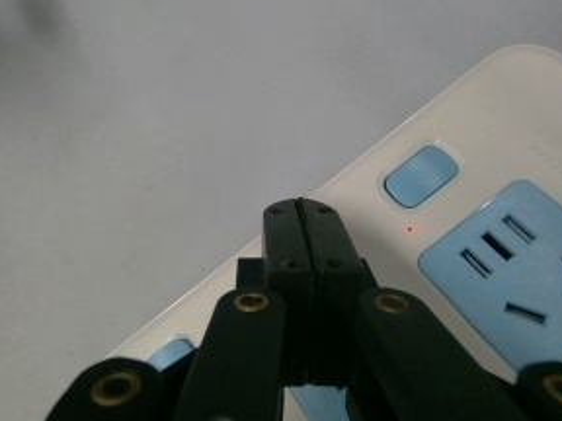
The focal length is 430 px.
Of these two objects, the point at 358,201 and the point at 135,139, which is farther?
the point at 135,139

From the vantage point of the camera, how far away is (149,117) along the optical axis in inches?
7.29

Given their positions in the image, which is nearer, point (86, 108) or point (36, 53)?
point (86, 108)

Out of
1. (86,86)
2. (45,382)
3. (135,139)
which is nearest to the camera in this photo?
(45,382)

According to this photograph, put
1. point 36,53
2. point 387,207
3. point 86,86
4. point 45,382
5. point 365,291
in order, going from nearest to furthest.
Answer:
point 365,291
point 387,207
point 45,382
point 86,86
point 36,53

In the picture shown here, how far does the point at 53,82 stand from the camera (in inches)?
8.38

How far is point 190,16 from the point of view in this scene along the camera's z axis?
0.202 metres

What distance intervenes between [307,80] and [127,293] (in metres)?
0.108

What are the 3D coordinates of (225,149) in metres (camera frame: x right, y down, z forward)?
(-0.022, -0.025, 0.168)

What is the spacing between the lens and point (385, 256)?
10.8 cm

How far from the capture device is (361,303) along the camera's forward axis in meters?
0.072

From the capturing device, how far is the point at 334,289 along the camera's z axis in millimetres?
76

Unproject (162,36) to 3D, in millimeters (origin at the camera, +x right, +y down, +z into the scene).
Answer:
(-58, -86, 203)

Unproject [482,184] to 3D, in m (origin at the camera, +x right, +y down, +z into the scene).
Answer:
(0.050, -0.007, 0.109)

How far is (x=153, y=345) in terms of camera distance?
11.5 cm

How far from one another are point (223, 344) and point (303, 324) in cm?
2.1

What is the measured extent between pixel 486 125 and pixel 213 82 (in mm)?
113

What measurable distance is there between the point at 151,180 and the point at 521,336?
137mm

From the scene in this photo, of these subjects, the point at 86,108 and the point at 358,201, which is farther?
the point at 86,108

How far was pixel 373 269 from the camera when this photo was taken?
10.7 centimetres

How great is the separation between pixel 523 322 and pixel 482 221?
0.079 ft

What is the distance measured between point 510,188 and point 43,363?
0.544 ft

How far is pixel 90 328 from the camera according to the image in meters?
0.155
